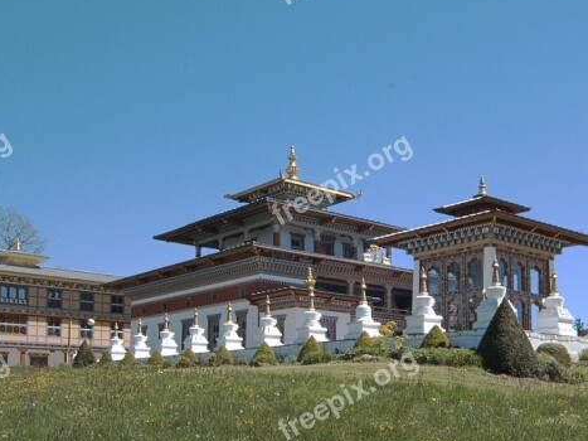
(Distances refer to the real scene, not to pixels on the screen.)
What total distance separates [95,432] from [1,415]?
320cm

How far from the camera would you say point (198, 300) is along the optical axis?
196ft

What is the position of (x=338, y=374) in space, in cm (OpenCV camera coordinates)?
(108, 380, 2518)

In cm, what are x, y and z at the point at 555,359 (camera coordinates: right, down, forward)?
(761, 406, 2931)

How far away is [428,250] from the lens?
157 ft

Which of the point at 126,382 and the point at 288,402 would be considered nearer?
the point at 288,402

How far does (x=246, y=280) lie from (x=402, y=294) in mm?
11600

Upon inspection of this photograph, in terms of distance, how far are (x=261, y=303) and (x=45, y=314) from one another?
90.9 feet

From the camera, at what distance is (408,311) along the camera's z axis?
197 ft

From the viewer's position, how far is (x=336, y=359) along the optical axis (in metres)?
31.8

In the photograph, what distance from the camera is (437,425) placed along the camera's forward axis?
59.1 feet

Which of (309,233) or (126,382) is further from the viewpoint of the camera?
(309,233)

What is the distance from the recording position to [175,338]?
60491mm

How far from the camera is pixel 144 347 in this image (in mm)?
48904

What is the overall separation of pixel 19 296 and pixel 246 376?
176 ft

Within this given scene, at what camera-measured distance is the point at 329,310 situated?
170ft

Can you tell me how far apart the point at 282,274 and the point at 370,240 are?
35.9 ft

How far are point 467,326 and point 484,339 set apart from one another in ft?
57.4

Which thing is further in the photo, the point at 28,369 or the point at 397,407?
the point at 28,369

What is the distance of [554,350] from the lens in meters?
30.6

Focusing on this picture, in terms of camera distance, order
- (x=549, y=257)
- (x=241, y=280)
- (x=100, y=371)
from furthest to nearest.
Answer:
(x=241, y=280)
(x=549, y=257)
(x=100, y=371)

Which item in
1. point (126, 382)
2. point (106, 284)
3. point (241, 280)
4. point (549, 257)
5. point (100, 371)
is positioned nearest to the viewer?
point (126, 382)

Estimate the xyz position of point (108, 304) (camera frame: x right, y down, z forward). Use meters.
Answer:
(-14.16, 6.44, 80.02)
